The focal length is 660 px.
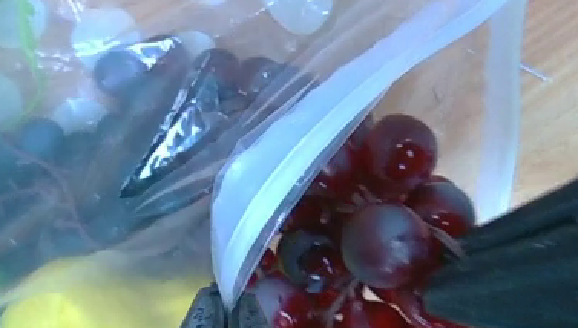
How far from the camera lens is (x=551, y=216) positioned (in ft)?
0.449

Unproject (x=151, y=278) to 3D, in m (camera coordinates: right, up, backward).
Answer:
(-0.051, -0.042, -0.239)

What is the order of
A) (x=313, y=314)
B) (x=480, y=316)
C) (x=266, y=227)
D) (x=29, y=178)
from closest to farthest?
(x=266, y=227), (x=480, y=316), (x=313, y=314), (x=29, y=178)

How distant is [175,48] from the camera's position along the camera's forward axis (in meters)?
0.278

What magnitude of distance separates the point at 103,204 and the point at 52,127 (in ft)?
0.131

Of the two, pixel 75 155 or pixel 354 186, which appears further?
pixel 75 155

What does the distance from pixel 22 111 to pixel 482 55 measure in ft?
0.645

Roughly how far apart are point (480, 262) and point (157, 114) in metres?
0.166

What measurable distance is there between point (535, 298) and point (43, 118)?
20.7 cm

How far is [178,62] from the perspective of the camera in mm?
278

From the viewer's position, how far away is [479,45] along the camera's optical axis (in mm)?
297

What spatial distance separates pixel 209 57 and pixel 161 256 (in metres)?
0.086

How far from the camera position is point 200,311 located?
121 millimetres

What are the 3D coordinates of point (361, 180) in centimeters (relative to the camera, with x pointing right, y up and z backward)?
(1.8, -0.4, -17.3)

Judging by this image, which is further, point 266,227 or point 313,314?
point 313,314

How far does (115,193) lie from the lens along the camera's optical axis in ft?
0.861

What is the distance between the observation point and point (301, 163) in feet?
0.436

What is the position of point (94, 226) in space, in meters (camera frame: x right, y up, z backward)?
(-0.077, -0.025, -0.256)

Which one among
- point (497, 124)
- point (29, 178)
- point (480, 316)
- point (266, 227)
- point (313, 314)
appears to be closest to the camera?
point (266, 227)

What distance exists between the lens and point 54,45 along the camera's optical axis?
0.896ft

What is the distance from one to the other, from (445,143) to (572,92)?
2.36 inches

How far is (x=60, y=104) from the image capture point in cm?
27.1

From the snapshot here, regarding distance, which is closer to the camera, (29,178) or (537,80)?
(29,178)
